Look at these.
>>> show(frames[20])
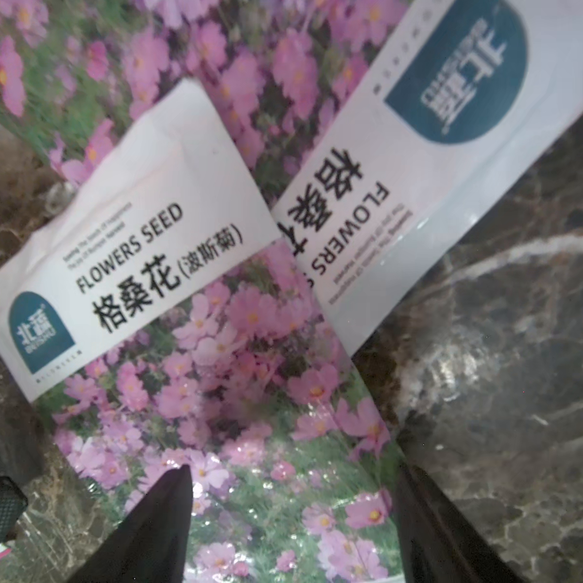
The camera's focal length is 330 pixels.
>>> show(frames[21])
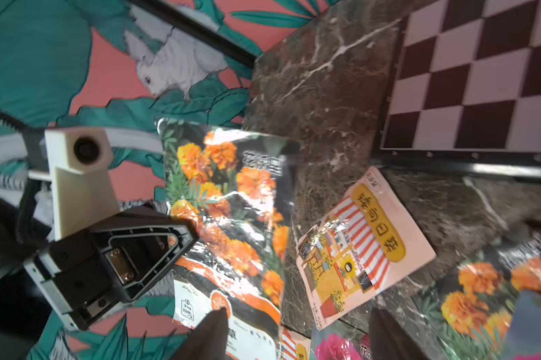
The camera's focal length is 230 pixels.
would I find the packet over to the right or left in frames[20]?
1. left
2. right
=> 1.
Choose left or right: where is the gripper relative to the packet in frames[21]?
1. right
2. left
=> 2.
